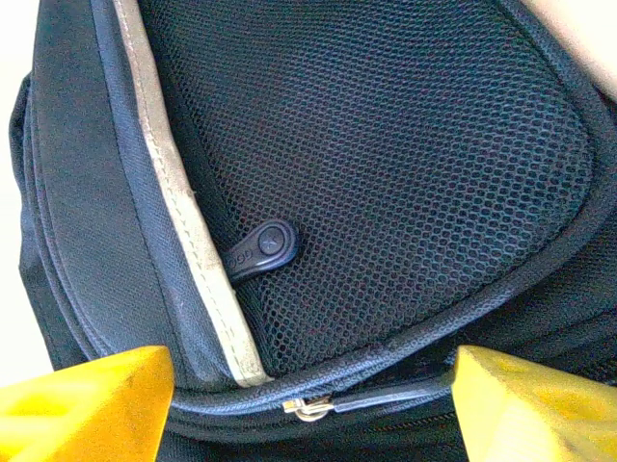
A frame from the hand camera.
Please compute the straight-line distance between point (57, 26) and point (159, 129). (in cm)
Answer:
7.6
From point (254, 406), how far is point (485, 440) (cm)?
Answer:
5.3
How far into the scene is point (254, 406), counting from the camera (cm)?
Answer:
9.4
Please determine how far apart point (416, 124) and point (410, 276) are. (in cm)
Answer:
3.9
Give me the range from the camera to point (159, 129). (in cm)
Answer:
11.9
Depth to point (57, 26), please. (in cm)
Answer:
14.7
